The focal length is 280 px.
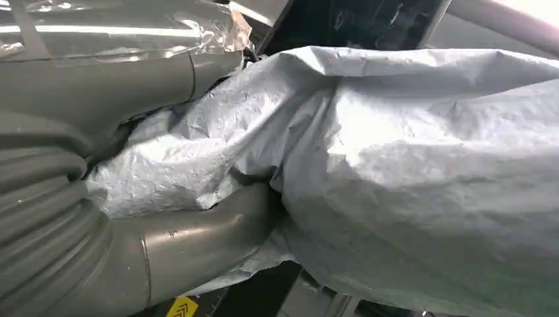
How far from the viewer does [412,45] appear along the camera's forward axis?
11.66 inches

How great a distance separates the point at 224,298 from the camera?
262mm

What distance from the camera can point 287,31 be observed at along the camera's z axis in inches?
12.16

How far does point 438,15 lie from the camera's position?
29.7cm

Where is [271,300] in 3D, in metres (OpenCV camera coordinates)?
(-0.012, 0.129, 0.257)

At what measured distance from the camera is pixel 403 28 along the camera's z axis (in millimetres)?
294

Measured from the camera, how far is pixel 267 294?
0.26m

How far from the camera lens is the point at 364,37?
0.960ft

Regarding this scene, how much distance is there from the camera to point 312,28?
30.3cm
